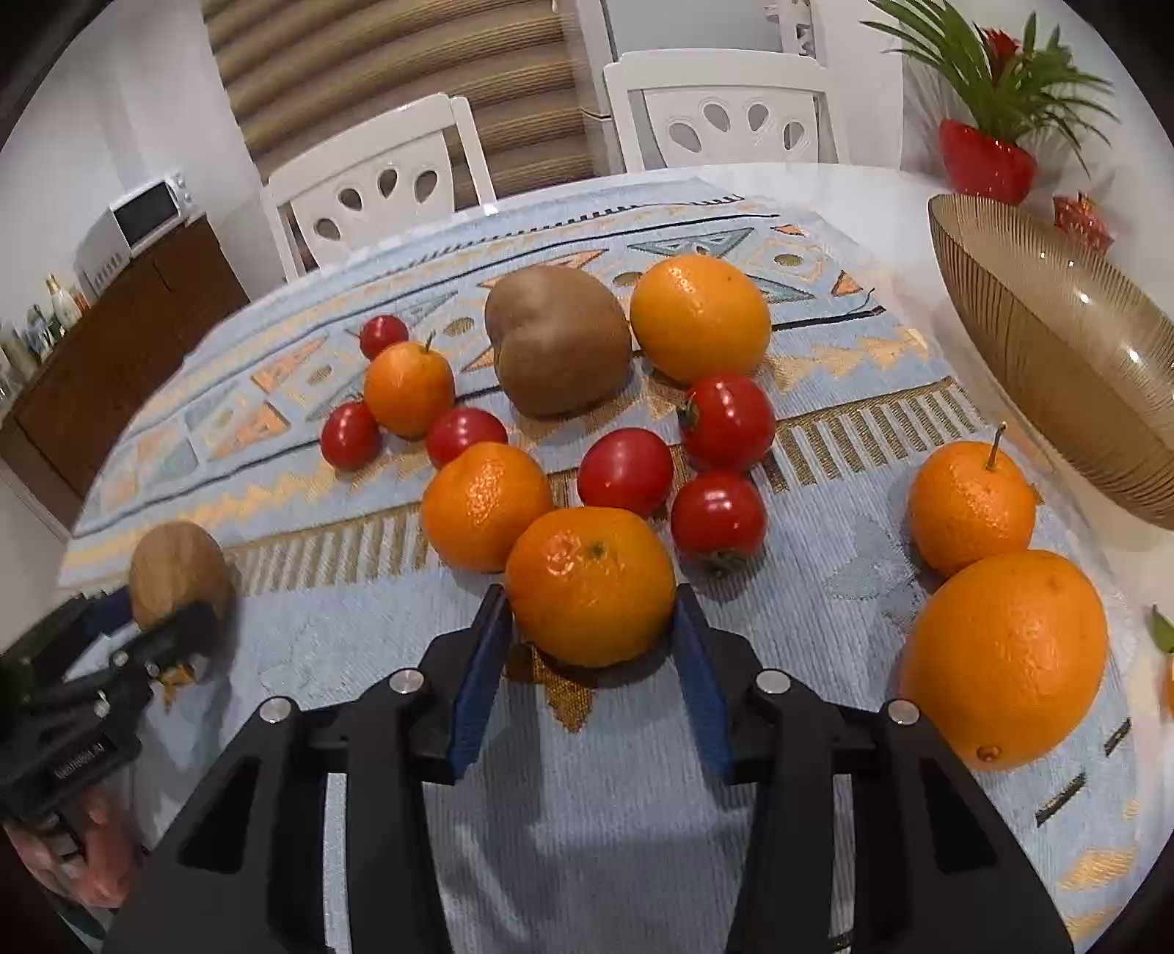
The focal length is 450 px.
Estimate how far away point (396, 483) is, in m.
0.18
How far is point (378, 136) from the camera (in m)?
0.47
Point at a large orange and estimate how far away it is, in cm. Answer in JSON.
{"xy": [588, 574], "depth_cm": 10.3}
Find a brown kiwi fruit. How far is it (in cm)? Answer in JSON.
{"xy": [560, 336], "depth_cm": 15.2}
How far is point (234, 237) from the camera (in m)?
1.23
